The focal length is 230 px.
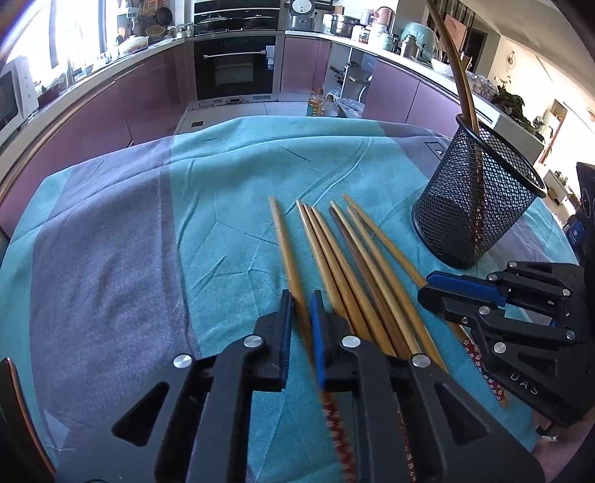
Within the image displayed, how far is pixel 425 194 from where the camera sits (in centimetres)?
16.7

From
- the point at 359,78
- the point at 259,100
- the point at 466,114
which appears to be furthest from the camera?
the point at 259,100

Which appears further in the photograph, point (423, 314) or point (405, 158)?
point (405, 158)

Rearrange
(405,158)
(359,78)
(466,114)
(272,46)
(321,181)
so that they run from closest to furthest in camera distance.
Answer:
(466,114), (321,181), (405,158), (359,78), (272,46)

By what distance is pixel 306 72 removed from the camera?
1.85 meters

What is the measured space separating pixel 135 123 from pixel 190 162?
0.99 m

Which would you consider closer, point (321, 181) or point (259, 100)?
point (321, 181)

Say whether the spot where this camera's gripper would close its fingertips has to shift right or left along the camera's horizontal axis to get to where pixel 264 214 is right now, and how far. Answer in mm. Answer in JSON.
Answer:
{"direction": "left", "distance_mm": 25}

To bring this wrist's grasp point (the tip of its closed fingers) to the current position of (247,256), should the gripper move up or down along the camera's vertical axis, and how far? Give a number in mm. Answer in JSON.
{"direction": "up", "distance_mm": 24}

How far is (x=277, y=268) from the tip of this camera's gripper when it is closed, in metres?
0.02

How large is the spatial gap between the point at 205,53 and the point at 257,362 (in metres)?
2.36

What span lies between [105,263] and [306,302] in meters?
0.15

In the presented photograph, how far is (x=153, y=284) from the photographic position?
121mm

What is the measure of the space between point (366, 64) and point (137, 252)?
1.63 metres

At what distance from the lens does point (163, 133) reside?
1.19 m

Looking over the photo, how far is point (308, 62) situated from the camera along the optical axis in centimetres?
174.6

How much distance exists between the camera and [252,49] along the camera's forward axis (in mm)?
1531

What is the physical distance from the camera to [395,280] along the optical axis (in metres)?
0.14

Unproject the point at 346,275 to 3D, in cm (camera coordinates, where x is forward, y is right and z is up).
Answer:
(14.0, 2.9, -2.2)

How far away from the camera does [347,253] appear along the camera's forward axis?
15.3 centimetres

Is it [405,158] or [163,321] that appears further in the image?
[405,158]

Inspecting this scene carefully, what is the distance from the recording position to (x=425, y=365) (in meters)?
0.06

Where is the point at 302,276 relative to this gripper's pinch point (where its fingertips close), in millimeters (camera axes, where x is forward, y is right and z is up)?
(9, 2, 13)

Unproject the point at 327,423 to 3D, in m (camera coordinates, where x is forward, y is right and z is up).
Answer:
(0.088, 0.015, -0.094)

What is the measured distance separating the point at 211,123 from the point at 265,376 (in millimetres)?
2059

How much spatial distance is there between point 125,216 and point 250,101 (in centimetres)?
235.3

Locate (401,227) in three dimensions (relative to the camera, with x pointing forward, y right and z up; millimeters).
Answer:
(172, 82, 10)
